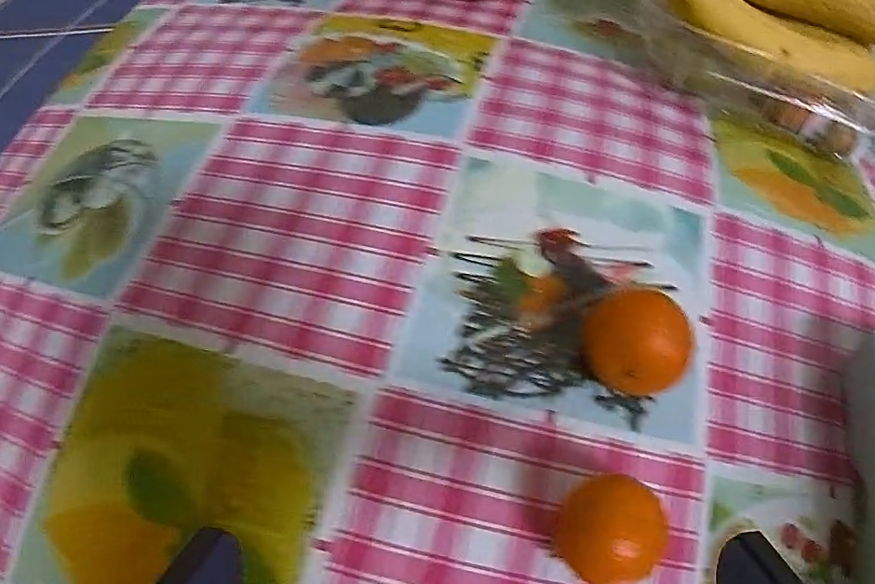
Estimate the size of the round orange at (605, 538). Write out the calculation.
Actual size ≈ 3.4 cm
Opposite edges: (576, 573), (648, 487)
Size in pixels = √((648 − 576)² + (573 − 487)²) = 112 px
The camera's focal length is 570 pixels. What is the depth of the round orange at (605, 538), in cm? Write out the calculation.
Distance = focal length × actual size / size in pixels = 570 × 3.4 / 112 = 17.3 cm
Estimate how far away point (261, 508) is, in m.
0.182
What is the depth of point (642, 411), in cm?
21.1
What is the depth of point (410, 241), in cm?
23.8
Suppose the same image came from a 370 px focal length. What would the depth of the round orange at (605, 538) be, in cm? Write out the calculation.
Distance = focal length × actual size / size in pixels = 370 × 3.4 / 112 = 11.2 cm
